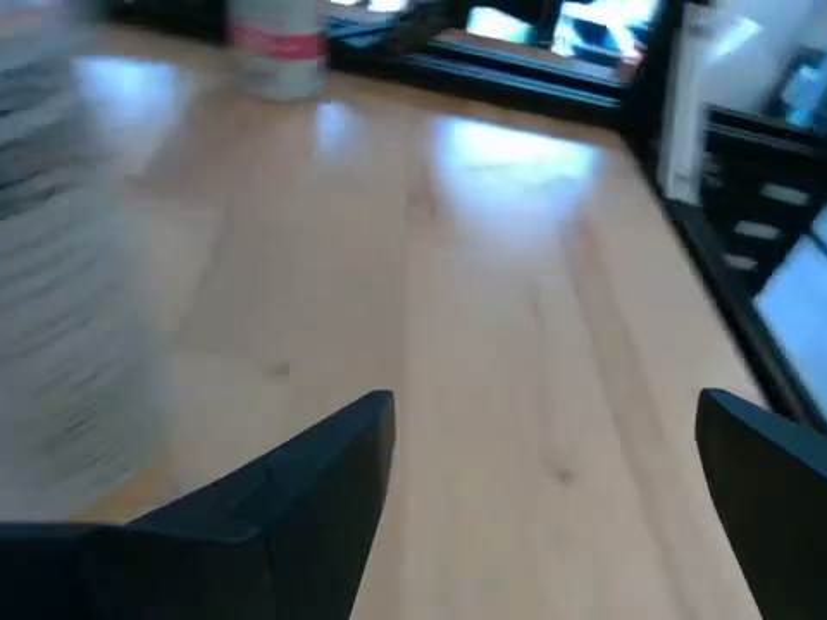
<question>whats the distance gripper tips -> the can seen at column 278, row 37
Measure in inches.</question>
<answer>Around 13.8 in.</answer>
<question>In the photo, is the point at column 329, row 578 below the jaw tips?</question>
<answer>Yes.</answer>
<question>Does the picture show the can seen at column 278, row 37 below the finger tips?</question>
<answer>No.</answer>
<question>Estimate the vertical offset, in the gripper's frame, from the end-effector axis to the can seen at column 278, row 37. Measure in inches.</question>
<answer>Up by 4.1 in.</answer>
